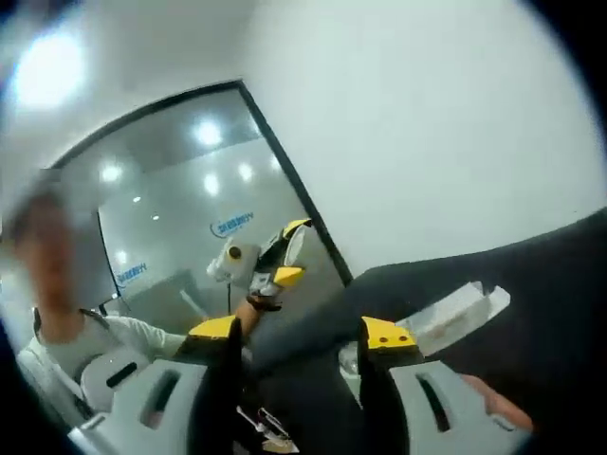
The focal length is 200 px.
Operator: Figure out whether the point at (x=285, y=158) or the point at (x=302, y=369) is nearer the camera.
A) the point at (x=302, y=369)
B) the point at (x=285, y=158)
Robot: A
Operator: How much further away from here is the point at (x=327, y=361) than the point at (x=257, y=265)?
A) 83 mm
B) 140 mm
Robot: A
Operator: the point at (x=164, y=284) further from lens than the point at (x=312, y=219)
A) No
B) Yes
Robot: A
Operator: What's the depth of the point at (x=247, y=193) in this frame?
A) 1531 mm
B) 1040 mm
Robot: B
